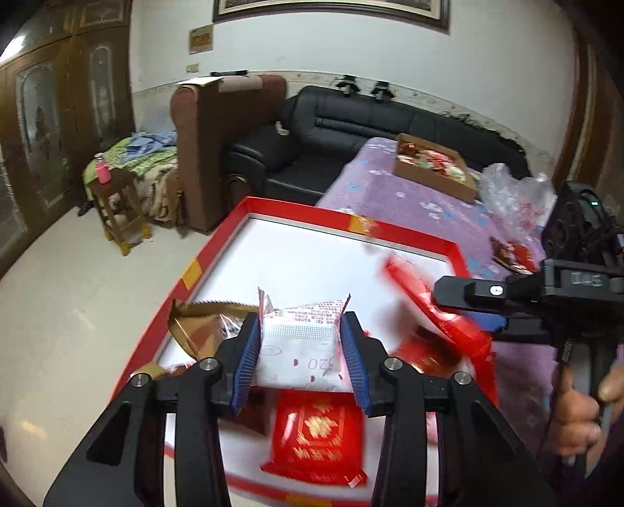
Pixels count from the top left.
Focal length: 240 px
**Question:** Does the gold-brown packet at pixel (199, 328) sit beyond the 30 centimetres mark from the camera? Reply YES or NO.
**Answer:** NO

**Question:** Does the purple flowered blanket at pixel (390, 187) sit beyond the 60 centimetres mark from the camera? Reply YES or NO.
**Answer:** NO

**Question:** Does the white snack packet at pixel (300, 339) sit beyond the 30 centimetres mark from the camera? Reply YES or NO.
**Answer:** NO

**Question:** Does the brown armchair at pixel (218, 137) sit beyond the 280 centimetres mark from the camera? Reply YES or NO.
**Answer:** NO

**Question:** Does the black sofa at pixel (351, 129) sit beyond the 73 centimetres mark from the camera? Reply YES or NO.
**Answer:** YES

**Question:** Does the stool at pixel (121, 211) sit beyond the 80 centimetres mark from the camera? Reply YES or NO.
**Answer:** YES

